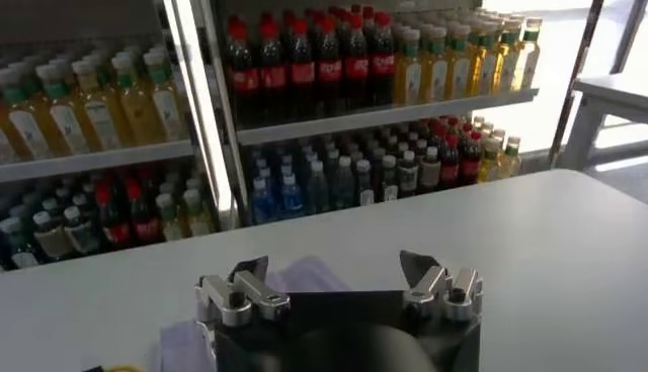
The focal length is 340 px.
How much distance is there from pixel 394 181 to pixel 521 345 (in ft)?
2.557

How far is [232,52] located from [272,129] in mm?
199

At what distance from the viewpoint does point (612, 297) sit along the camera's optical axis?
26.2 cm

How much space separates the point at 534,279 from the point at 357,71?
68.4 cm

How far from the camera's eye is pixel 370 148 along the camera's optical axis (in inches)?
41.70

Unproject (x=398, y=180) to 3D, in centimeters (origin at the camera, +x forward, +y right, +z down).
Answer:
(99.9, 21.0, -2.8)

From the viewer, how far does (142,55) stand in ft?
2.565

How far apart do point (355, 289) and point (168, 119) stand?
27.09 inches

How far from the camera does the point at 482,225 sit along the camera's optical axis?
347mm

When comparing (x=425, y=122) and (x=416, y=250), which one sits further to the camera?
(x=425, y=122)

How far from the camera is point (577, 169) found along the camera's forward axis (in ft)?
2.966

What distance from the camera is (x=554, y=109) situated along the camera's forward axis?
1907 mm

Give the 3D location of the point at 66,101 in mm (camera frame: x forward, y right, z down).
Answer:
(731, -575, -194)

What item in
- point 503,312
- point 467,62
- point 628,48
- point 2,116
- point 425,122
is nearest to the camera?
point 503,312

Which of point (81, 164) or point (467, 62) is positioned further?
point (467, 62)

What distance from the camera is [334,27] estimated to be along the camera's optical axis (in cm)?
81.6

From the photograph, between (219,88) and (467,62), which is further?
(467,62)

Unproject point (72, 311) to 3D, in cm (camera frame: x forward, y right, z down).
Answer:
(27.7, -21.3, 10.1)

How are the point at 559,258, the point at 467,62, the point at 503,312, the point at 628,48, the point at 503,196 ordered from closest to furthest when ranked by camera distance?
the point at 503,312 < the point at 559,258 < the point at 503,196 < the point at 467,62 < the point at 628,48

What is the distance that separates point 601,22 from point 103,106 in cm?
222.4

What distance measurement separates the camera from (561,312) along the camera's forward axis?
252 mm

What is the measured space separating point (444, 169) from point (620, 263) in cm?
73.3

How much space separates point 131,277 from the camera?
0.307m
